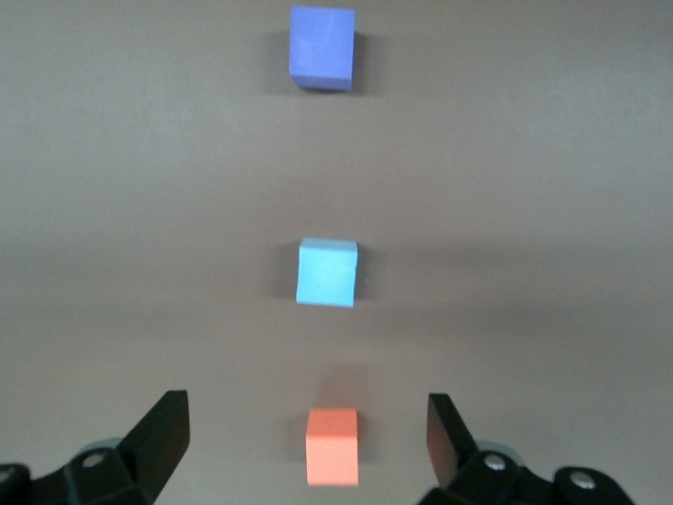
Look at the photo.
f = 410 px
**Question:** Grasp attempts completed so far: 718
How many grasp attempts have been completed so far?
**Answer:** 718 grasp attempts

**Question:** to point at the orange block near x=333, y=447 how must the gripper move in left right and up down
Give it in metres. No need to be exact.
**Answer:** Right by 0.01m and down by 0.20m

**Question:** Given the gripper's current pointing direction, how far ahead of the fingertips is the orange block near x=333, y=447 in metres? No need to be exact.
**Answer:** 0.29m

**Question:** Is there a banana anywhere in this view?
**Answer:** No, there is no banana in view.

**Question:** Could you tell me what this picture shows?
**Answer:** Three colored blocks, dark blue, light blue and orange, sit in a rough line on a plain gray surface, with two black gripper fingers at the bottom corners.

